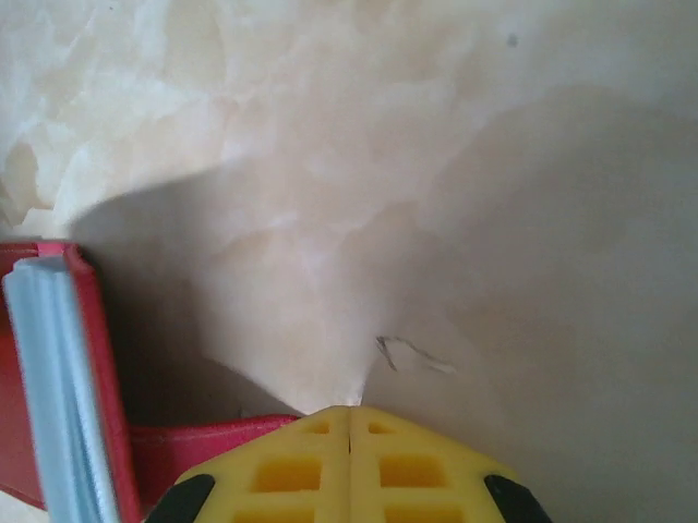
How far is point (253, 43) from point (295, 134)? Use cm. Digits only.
2.3
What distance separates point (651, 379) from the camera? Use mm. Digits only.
65
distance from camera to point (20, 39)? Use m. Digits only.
0.141
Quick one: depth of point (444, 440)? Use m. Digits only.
0.074
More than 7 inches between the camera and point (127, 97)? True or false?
False.
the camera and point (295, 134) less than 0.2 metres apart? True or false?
True.
